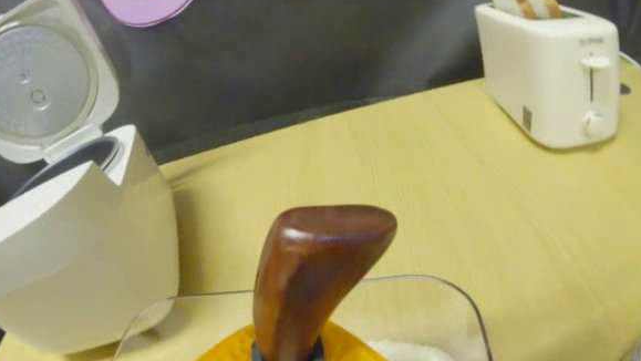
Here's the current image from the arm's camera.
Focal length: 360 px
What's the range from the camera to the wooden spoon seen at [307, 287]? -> 8.4 cm
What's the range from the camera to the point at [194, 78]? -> 68.9 cm
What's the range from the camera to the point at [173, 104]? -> 72.5 cm
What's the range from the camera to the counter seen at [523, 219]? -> 31.2 cm
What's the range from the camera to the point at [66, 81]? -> 35.1 cm
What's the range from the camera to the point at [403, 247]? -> 33.1 cm
